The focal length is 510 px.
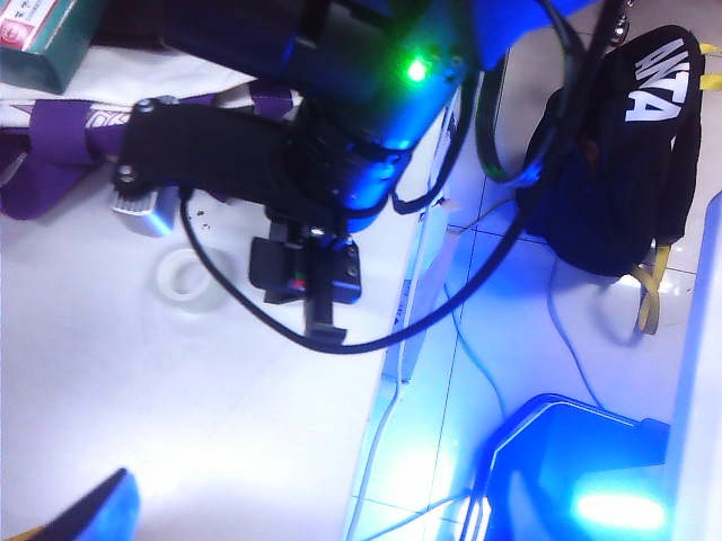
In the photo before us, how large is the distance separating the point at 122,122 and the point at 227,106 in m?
0.068

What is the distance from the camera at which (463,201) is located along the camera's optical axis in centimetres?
119.6

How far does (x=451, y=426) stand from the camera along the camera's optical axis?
1.041m

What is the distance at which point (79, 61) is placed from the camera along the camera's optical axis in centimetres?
34.3

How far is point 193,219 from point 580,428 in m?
0.831

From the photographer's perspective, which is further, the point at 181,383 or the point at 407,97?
the point at 181,383

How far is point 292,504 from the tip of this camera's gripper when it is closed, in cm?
24.2

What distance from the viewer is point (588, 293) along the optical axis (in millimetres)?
1118

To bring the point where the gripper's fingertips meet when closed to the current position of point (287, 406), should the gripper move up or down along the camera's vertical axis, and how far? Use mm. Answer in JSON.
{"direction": "down", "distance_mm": 48}

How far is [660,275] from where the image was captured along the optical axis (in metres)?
1.063

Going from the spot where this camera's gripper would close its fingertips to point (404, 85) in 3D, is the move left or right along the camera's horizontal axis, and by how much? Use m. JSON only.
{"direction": "right", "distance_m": 0.021}

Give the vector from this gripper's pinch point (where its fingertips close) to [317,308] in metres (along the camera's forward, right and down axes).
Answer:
(0.133, -0.014, -0.022)

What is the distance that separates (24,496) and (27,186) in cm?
20.2

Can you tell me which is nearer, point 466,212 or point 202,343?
point 202,343

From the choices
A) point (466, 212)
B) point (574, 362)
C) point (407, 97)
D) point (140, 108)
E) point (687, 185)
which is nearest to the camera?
point (407, 97)

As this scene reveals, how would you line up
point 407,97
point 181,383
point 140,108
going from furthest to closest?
point 181,383 → point 140,108 → point 407,97

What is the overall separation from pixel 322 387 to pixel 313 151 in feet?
0.558

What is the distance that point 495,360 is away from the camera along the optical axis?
107.8 cm

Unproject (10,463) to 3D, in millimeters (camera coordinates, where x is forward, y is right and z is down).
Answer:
(321, -226, 121)

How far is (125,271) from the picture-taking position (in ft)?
1.177

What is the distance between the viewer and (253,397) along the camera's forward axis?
1.083ft

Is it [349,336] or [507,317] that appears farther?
[507,317]

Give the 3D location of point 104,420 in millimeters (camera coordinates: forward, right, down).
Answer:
(328, -169, 95)

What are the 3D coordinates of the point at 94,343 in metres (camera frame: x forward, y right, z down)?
(0.343, -0.184, 0.048)

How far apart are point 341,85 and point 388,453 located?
0.954 meters

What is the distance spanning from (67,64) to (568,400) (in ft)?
3.084

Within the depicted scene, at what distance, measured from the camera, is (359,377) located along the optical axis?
333 mm
